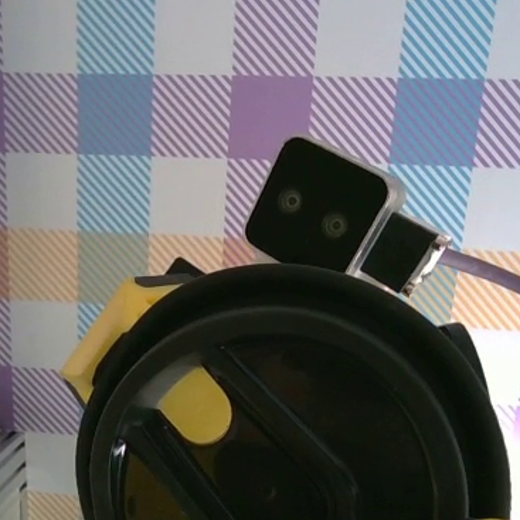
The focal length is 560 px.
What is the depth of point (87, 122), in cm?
63.9
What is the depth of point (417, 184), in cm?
60.6
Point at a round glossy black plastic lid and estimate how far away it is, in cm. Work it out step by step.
Location: (278, 481)
Endpoints: (91, 489), (465, 489)
Span in pixels = 465 − 91 = 374 px
Real span ≈ 7.4 cm
Distance from the camera = focal length × real span ÷ span in pixels = 560 × 7.4 ÷ 374 = 11.1 cm
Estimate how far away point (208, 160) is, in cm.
63.3
